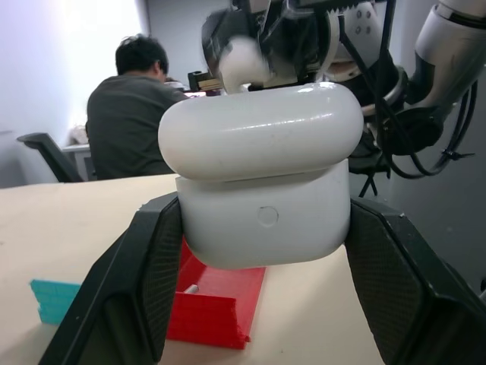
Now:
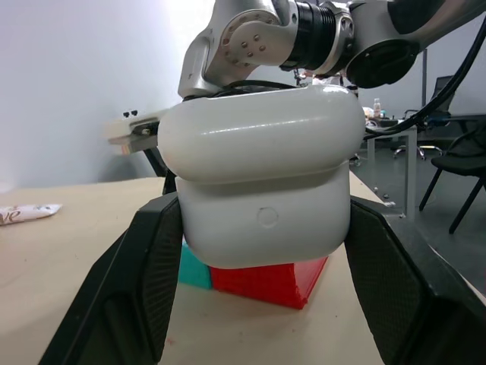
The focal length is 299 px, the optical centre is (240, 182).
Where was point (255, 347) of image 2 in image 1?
out of view
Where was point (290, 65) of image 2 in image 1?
moved
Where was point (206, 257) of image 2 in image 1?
on the gripper
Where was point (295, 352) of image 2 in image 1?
out of view
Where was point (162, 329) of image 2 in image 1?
on the gripper
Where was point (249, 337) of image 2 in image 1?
out of view
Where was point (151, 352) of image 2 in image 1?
on the gripper
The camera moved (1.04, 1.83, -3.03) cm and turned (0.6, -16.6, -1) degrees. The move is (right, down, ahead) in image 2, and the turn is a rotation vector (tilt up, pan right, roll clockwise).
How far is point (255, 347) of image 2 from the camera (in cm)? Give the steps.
Match in image 1: out of view, so can't triangulate
Depth by eye ≈ 17.6 cm
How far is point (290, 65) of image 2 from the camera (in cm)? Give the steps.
Match in image 1: it moved, so can't triangulate
Depth by eye ≈ 27.6 cm
